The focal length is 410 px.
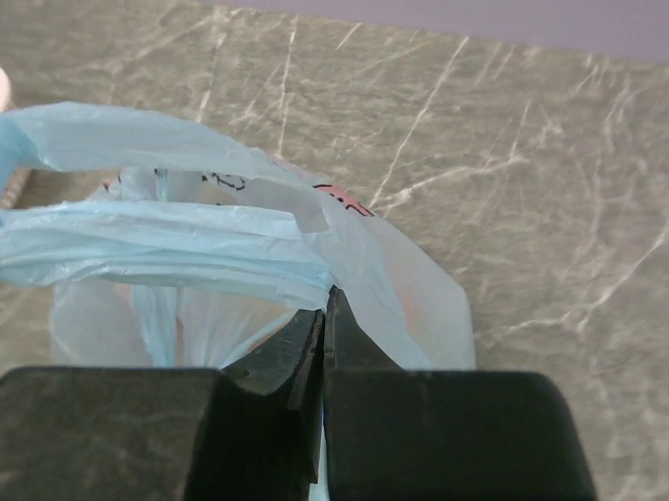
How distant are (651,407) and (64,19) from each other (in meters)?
0.863

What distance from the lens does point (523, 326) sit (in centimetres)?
38.6

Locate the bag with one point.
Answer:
(168, 251)

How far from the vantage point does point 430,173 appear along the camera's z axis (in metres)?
0.462

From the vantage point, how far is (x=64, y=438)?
30mm

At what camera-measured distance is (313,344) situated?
96 mm

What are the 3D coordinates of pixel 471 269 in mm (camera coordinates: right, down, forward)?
(130, 21, 411)

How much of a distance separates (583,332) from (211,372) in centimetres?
42.6

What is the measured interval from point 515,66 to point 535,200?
207 mm

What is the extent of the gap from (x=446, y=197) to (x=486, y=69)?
209mm

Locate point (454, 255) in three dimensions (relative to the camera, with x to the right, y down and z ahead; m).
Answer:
(0.114, 0.007, 0.419)

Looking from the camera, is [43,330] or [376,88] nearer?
[43,330]

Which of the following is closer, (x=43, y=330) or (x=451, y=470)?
(x=451, y=470)

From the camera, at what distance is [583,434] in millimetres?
345

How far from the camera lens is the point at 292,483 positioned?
0.071 m

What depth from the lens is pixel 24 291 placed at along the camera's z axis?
1.362 feet

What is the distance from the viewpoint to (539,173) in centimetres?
45.9

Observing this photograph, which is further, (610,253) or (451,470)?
(610,253)
